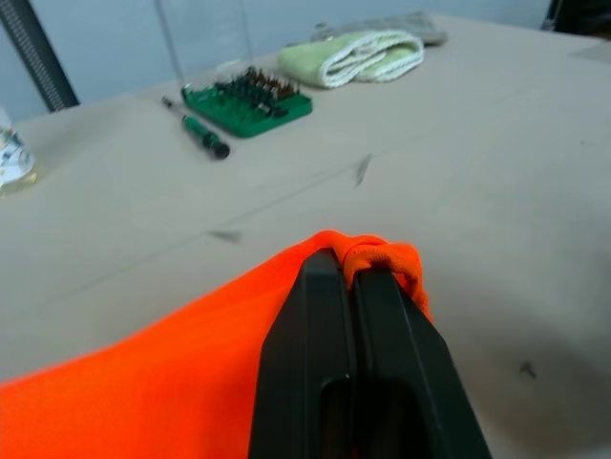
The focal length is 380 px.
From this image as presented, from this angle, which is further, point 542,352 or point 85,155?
point 85,155

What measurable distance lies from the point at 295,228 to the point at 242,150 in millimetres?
146

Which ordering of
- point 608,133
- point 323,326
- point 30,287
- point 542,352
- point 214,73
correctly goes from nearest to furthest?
point 323,326, point 542,352, point 30,287, point 608,133, point 214,73

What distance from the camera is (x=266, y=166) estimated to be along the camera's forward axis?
0.356 metres

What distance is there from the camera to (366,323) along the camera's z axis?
6.4 cm

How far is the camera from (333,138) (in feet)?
1.277

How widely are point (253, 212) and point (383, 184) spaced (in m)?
0.110

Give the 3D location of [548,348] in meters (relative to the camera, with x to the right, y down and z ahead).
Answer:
(0.121, 0.058, 0.185)

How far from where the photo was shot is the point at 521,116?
38.7 centimetres

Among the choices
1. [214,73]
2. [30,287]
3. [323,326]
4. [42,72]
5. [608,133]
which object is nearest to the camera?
[323,326]

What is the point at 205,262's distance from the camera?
26.1 centimetres

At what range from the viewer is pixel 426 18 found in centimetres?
64.0

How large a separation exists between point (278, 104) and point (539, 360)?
1.172ft

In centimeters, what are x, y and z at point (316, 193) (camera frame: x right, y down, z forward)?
(0.9, -3.2, 31.3)

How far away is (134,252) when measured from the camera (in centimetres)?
27.6

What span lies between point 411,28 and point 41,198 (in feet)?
1.892

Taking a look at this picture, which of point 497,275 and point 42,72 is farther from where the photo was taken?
point 42,72

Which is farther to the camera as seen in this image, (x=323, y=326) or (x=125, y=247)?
(x=125, y=247)

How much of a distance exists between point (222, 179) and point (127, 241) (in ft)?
0.332

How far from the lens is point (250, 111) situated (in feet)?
1.424

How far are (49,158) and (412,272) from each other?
46.6cm

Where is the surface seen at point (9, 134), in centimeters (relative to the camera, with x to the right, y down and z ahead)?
(-26.7, -8.8, 33.3)

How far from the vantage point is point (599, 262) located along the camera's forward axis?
0.735 feet
